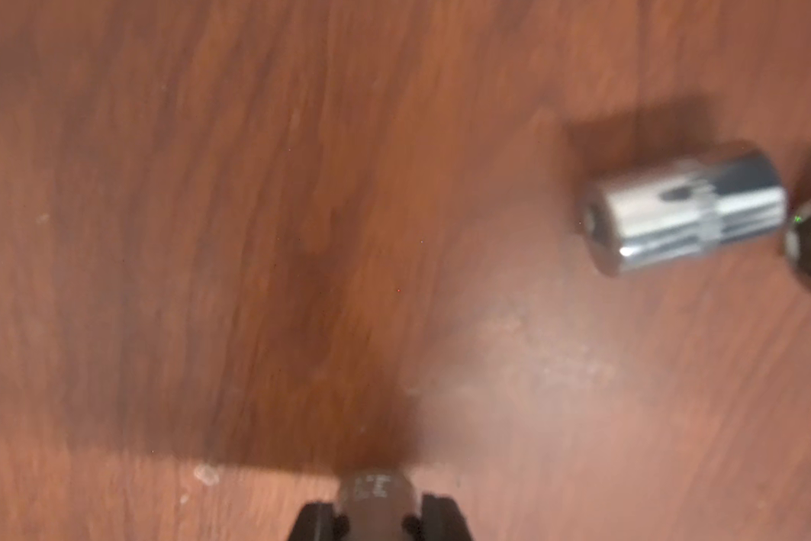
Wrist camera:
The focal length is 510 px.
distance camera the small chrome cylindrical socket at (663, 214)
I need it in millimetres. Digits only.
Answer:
78
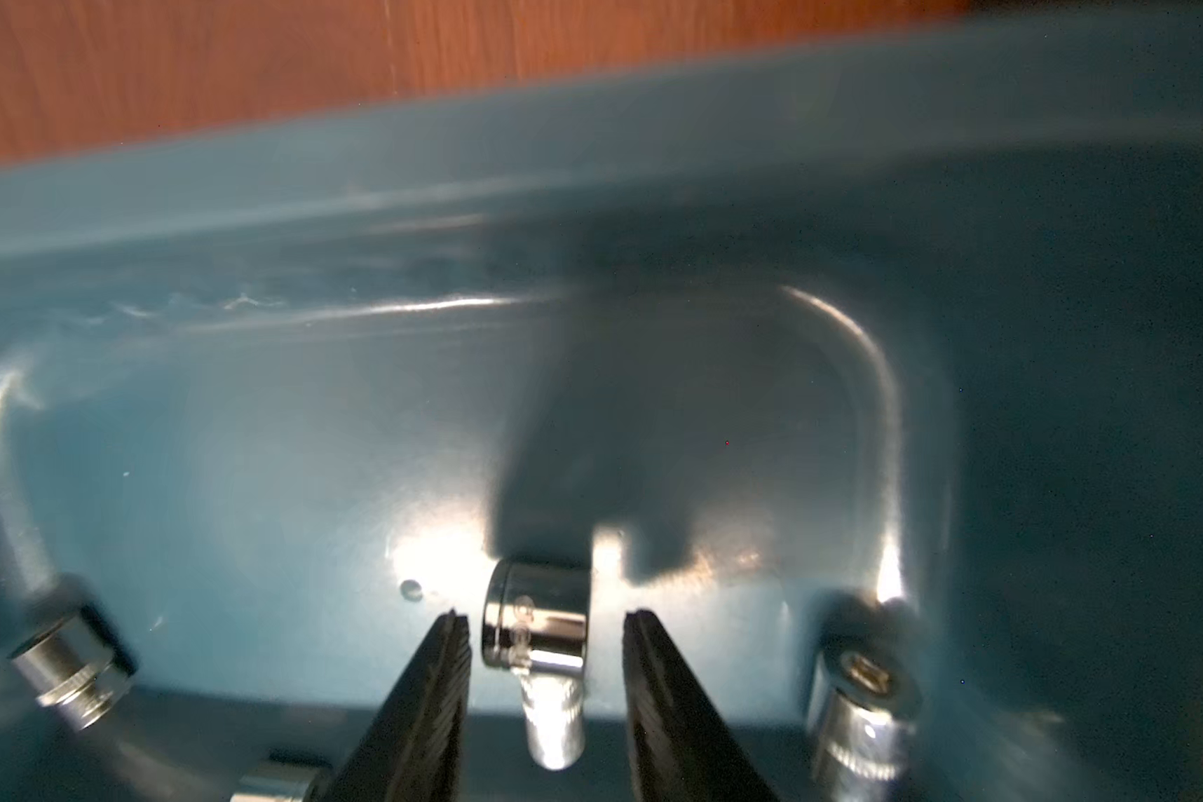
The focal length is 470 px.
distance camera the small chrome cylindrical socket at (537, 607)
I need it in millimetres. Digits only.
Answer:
98
